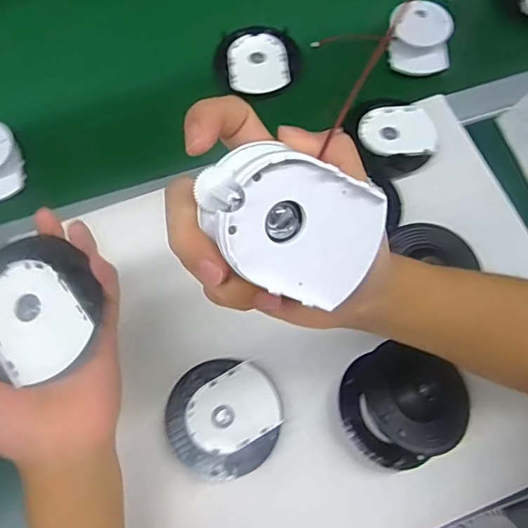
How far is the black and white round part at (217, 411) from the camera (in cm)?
44.2
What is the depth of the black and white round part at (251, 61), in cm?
57.2
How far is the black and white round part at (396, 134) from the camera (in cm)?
53.4
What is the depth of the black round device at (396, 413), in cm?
42.8
